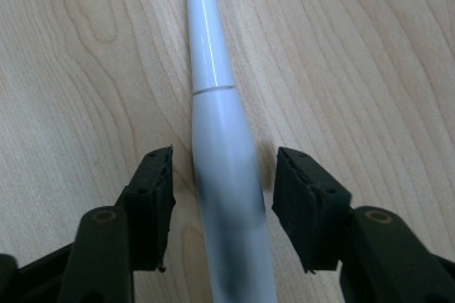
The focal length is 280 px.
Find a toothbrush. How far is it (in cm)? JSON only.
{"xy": [226, 173], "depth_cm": 8.4}
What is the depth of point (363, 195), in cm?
12.0
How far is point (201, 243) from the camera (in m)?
0.118
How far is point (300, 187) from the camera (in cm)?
7.5
